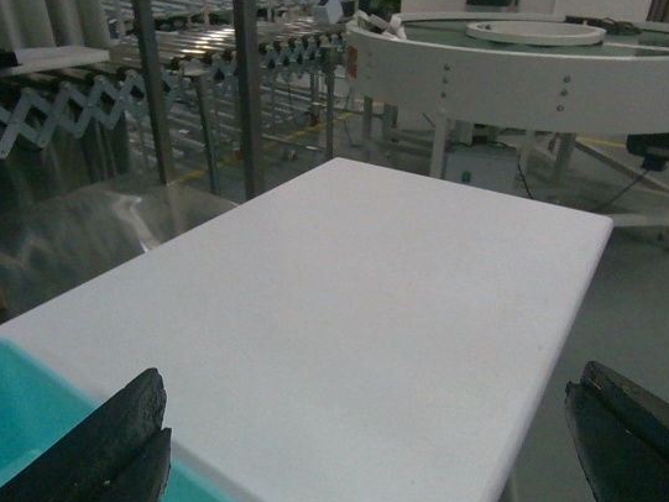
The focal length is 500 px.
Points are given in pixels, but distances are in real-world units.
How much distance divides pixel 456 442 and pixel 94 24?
217.6 cm

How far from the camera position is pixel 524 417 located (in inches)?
16.66

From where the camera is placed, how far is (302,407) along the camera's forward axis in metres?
0.424

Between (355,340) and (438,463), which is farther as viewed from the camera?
(355,340)

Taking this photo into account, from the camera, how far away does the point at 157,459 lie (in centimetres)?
9.5

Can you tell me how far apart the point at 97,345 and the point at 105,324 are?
0.113 feet

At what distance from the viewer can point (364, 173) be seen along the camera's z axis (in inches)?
35.32

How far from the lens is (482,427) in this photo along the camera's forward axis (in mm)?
412

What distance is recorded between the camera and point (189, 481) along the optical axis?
0.806 feet

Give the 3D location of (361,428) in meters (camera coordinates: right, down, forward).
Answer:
(0.022, 0.144, 0.406)

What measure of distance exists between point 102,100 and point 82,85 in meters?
0.090

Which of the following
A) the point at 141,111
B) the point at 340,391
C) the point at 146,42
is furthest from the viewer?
the point at 141,111

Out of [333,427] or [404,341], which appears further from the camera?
[404,341]

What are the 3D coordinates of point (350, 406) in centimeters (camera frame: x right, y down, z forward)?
(1.4, 13.2, 42.6)

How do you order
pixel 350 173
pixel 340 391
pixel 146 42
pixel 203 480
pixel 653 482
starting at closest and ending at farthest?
pixel 653 482
pixel 203 480
pixel 340 391
pixel 350 173
pixel 146 42

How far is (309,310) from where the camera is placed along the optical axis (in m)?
0.547

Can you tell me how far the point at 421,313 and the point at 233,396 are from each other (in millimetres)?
222

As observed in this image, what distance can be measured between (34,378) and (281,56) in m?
1.966

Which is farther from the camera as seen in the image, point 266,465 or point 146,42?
point 146,42

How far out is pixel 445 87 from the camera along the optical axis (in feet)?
5.469

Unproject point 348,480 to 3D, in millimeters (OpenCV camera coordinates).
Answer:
(10, 167, 363)

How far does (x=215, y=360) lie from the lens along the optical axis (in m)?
0.473

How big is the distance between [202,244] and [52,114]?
100.0cm
